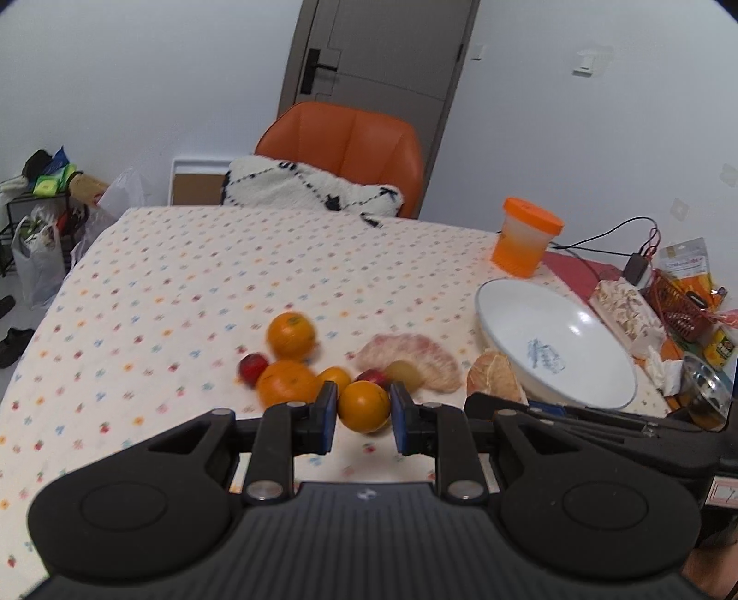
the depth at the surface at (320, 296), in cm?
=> ~34.0 cm
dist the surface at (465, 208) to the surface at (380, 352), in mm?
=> ~1458 mm
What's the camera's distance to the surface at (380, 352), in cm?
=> ~27.2 cm
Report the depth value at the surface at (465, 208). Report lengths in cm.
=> ~155.5 cm
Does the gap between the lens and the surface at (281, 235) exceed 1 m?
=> No
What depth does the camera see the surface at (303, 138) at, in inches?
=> ~34.6 in
